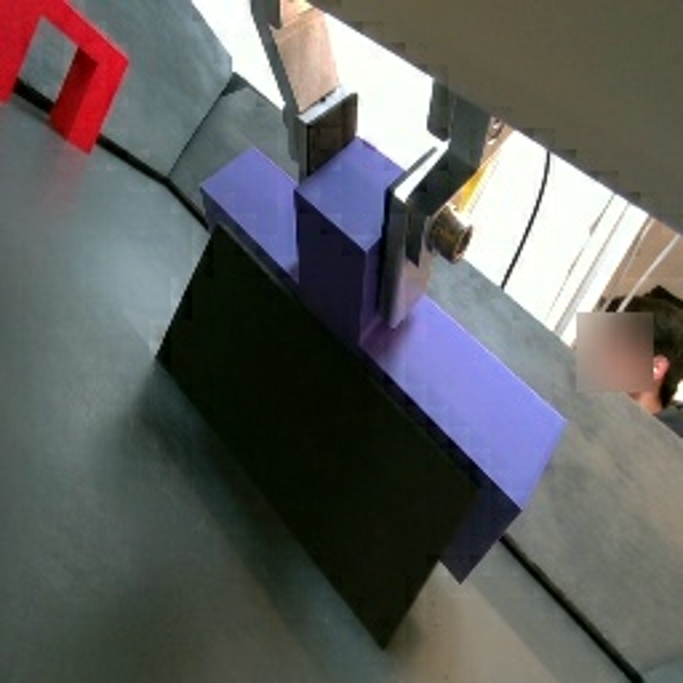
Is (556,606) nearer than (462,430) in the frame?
No

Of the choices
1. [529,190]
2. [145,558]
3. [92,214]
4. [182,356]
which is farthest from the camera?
[529,190]

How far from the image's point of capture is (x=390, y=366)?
141 mm

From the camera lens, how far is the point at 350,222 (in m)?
0.124

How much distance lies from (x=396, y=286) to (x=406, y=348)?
25 mm

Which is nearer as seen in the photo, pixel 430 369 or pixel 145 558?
pixel 145 558

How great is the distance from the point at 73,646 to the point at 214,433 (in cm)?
8.7

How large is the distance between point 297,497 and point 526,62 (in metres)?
0.118

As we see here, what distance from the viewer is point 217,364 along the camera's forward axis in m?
0.161

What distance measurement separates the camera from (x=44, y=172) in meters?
0.240

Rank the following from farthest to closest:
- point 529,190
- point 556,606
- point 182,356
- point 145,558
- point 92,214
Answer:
1. point 529,190
2. point 556,606
3. point 92,214
4. point 182,356
5. point 145,558

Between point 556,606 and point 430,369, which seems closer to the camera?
point 430,369

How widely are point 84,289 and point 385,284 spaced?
0.125 metres

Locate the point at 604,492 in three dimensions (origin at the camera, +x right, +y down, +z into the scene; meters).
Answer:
(0.234, 0.096, 0.357)

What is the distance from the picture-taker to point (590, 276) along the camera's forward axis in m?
0.493

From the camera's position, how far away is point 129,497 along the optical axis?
10.5 centimetres

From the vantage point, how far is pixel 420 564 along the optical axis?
0.128 m

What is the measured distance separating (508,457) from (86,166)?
1.076 feet

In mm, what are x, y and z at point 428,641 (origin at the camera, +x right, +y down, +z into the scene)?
(35, 82, 152)

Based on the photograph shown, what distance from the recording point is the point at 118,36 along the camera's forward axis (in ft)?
1.377

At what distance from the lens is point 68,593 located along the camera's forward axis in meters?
0.078

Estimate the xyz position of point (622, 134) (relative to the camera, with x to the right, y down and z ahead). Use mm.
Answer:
(38, -21, 55)

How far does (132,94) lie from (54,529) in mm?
441
